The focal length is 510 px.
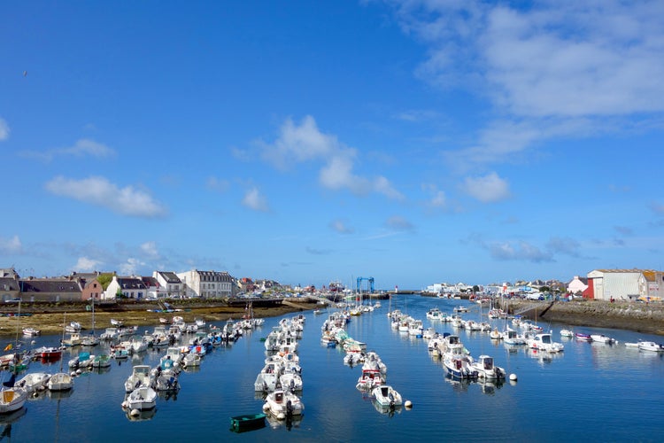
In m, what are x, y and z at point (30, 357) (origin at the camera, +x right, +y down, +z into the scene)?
(-31.38, 14.14, 52.66)

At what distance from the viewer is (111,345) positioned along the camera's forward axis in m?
66.1

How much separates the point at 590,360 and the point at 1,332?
248 feet

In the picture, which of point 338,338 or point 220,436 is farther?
point 338,338

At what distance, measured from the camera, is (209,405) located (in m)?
37.0

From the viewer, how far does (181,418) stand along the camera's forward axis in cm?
3384

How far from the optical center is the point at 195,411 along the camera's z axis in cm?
3544

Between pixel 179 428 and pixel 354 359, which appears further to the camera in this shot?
pixel 354 359

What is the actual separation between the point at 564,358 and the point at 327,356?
28.0 metres

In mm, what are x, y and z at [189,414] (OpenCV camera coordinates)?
(-9847, 13262, 34844)

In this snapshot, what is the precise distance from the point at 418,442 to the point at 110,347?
48.4 m

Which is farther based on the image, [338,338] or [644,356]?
[338,338]

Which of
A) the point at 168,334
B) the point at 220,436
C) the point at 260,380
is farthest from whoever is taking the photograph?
the point at 168,334

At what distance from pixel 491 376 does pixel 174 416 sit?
27.9 m

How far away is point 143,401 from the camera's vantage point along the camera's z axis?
3503cm

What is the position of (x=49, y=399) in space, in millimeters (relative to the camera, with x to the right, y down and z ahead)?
(-21543, 13519, 38531)

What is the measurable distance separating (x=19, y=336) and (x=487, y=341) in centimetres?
6667

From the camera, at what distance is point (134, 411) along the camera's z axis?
112 ft

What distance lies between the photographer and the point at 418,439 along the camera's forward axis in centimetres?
2998

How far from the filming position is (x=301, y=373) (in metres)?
48.2

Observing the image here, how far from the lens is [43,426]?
31.8m

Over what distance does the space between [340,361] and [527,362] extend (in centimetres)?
2088

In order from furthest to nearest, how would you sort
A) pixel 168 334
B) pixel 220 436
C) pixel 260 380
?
pixel 168 334 → pixel 260 380 → pixel 220 436
